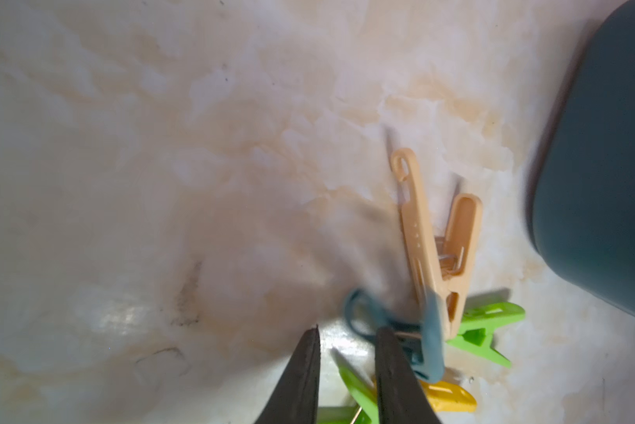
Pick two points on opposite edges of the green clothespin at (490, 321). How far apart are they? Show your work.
Actual size ≈ 2.5 cm
Opposite edges: (478, 355), (498, 303)
Apparent size = √((498 − 478)² + (355 − 303)²) = 56 px
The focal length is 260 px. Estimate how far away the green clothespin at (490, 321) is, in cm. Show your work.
Depth = focal length × actual size / apparent size = 260 × 2.5 / 56 = 11.6 cm
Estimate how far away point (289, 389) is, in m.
0.07
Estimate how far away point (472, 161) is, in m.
0.11
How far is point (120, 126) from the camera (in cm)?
6.7
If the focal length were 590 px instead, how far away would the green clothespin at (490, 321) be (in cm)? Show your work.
Depth = focal length × actual size / apparent size = 590 × 2.5 / 56 = 26.3 cm
